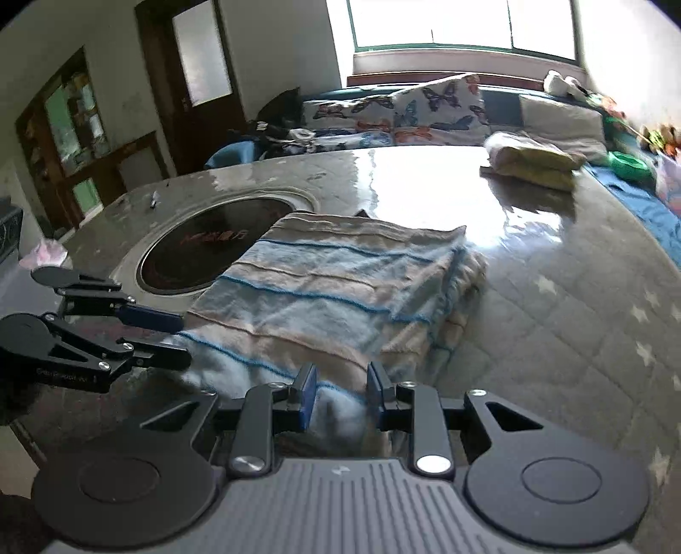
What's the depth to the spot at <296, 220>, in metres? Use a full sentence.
Relative to the camera, the spot at <296, 220> sits at a depth of 0.320 metres.
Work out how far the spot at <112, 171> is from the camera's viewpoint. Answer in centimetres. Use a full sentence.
The depth of the spot at <112, 171> is 252.0 centimetres.
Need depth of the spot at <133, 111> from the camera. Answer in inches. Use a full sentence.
In camera coordinates, the spot at <133, 111> has a depth of 84.4 inches.
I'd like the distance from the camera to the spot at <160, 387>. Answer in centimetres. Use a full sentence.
The camera sees the spot at <160, 387> at a depth of 20.8 centimetres.
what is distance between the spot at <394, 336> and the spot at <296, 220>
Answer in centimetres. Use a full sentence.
The spot at <394, 336> and the spot at <296, 220> sit about 18.4 centimetres from each other.
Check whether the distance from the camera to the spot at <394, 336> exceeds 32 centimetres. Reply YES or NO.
NO.
